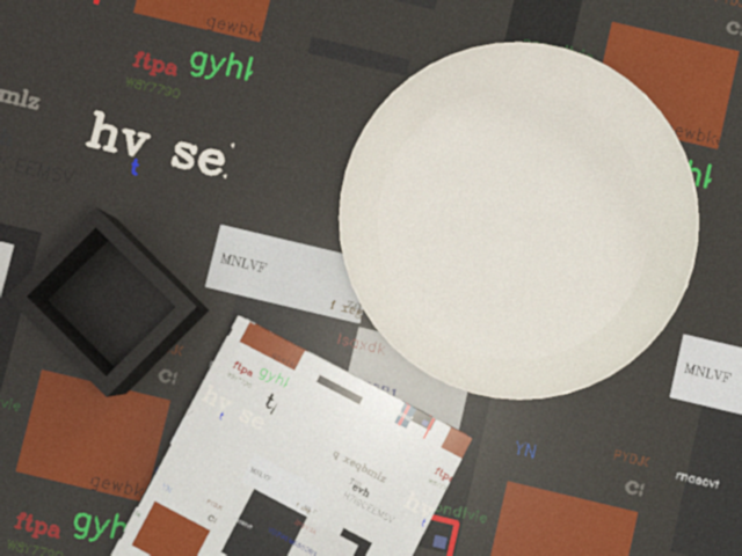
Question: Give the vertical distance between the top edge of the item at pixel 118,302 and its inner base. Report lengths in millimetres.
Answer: 44 mm.

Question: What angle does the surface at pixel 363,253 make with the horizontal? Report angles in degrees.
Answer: 45°.

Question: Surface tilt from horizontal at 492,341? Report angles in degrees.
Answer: 0°.

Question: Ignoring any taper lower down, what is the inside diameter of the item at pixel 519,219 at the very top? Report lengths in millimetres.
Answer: 207 mm.

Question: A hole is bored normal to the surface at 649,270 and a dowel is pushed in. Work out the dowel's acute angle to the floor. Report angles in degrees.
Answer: 49°.

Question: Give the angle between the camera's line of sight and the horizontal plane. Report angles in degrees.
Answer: 86°.

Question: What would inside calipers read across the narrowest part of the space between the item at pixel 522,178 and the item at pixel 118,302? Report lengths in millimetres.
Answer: 86 mm.

